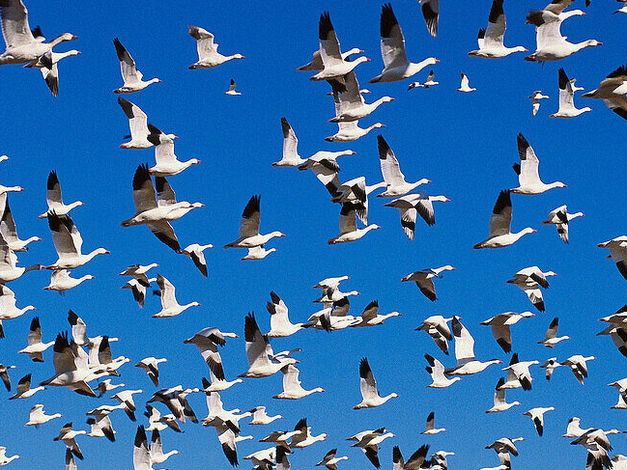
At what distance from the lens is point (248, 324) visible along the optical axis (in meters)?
28.7

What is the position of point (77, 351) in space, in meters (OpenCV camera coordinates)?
(-4.88, 2.42, 26.17)

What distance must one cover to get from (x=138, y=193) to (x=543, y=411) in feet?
45.7

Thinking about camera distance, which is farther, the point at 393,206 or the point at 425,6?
the point at 393,206

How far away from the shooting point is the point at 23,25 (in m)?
22.9

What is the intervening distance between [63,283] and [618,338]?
13397 mm

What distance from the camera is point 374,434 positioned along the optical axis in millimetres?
30638

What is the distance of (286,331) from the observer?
29.7 m

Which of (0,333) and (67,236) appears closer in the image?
(67,236)

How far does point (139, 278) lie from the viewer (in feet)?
102

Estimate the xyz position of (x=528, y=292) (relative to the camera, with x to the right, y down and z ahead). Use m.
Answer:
(5.26, 1.42, 30.63)

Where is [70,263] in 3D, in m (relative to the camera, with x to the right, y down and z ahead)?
(-5.26, 0.62, 27.30)

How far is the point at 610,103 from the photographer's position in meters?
25.8

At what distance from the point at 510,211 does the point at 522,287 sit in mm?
4115

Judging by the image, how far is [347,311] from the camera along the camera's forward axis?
30192 mm

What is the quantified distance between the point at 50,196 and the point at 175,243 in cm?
409

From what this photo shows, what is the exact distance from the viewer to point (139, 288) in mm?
31695

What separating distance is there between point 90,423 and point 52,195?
801cm

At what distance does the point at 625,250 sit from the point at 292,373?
8888mm

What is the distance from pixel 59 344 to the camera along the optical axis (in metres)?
25.5

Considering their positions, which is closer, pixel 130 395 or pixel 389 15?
pixel 389 15
